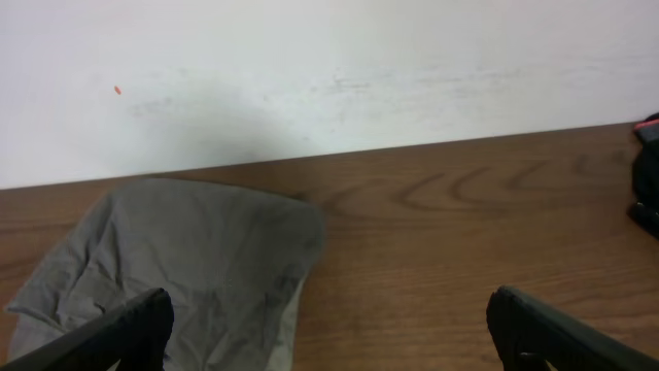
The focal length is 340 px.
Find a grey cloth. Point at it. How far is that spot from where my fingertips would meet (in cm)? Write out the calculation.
Where the fingertips would meet: at (329, 304), depth: about 9.5 cm
Grey cloth: at (216, 242), depth: about 40.4 cm
Forward = object depth - fingertip depth = 40.4 - 9.5 = 30.9 cm
Right of the fingertips: about -13.9 cm
Down from the fingertips: about 3.5 cm
Distance = sqrt(forward^2 + right^2 + down^2) = sqrt(30.9^2 + (-13.9)^2 + 3.5^2) = 34.1 cm
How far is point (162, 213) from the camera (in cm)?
41.8
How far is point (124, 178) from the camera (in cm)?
54.0
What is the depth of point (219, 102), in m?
0.46
